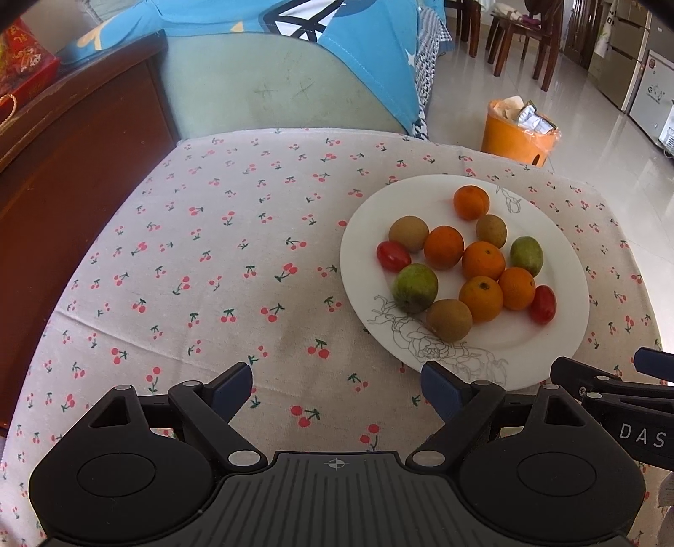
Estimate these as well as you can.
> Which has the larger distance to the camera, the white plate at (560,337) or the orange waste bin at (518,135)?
orange waste bin
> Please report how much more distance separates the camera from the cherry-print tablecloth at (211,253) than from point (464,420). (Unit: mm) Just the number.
173
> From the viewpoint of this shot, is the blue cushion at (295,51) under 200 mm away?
No.
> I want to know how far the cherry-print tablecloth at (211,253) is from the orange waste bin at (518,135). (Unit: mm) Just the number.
677
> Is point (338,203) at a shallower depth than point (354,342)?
No.
